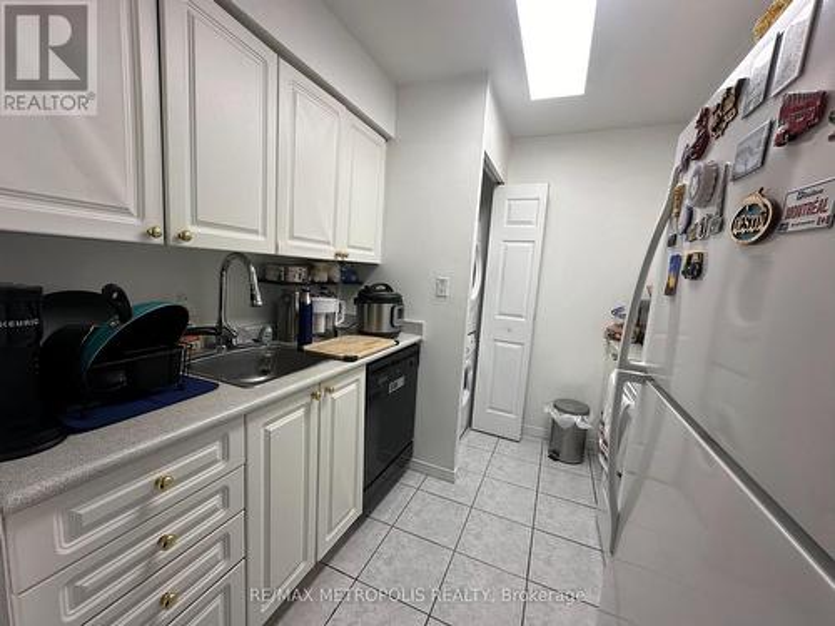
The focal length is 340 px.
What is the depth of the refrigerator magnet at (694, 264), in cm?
68.0
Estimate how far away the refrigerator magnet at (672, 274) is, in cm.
80.2
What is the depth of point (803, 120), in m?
0.418
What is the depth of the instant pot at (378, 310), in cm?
195.7
